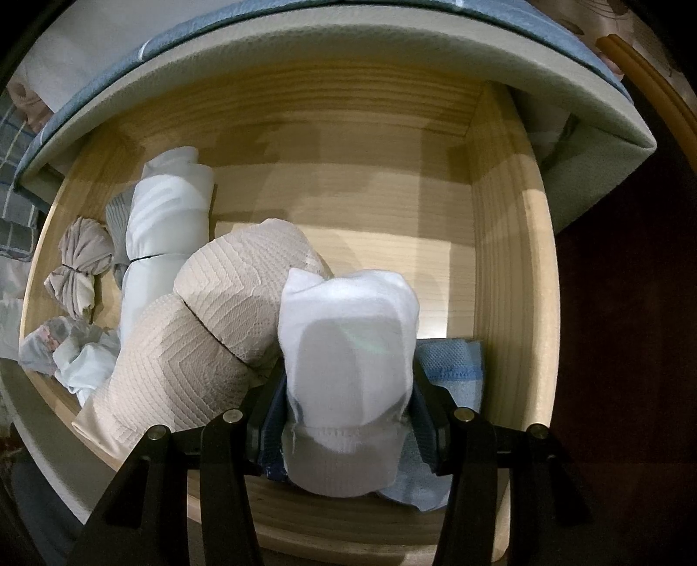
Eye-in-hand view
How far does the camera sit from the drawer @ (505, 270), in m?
about 0.119 m
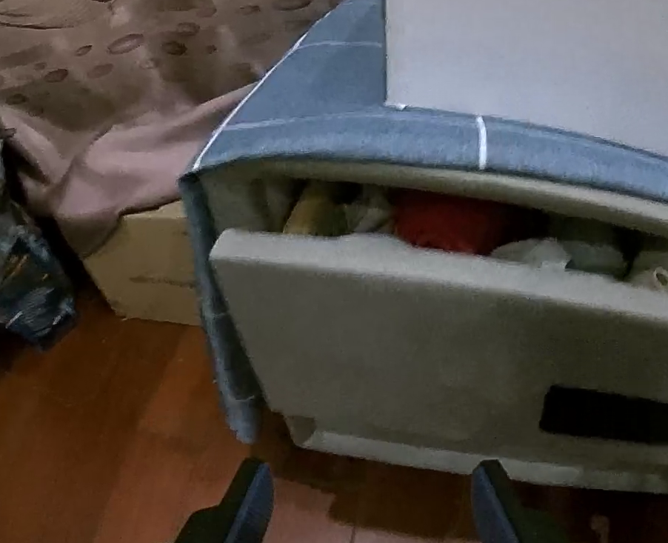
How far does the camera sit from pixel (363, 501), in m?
about 0.541 m
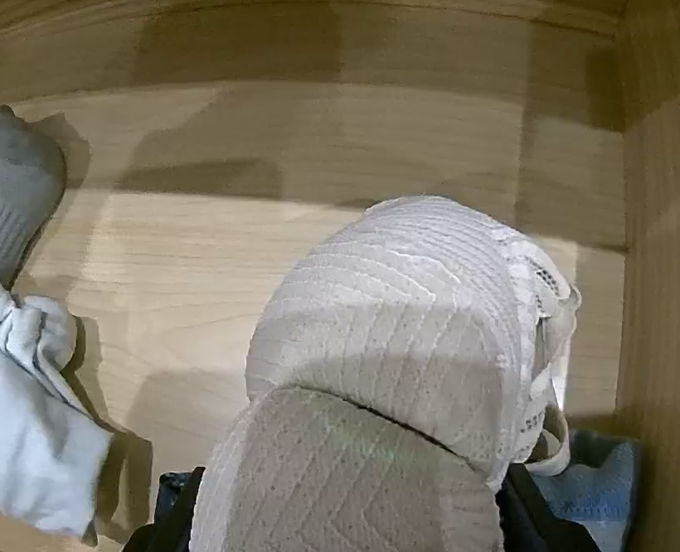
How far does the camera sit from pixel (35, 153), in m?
about 0.198 m
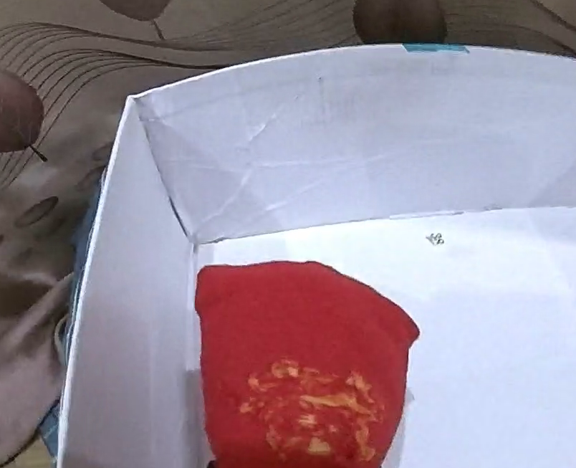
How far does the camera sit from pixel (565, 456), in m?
about 0.161 m
